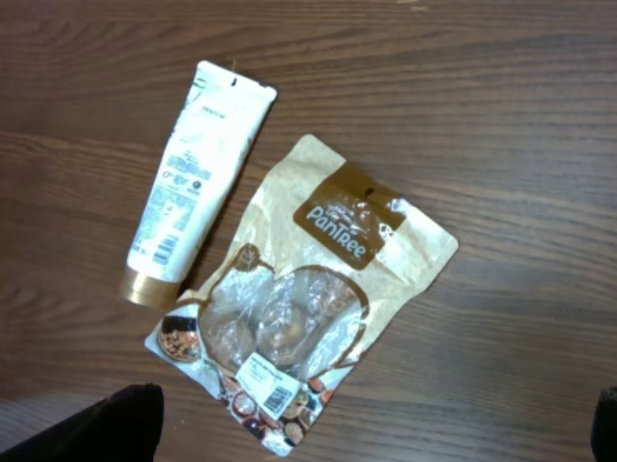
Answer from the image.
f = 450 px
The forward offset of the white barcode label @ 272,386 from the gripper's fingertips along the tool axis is 0.21 m.
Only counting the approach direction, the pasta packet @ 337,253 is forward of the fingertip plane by 0.24 m.
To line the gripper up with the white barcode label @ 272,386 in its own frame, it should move 0.08 m to the left and 0.18 m down.
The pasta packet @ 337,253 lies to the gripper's left.
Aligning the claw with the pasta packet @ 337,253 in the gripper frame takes 0.03 m to the left and 0.08 m down.
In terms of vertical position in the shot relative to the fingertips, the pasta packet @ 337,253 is further up.
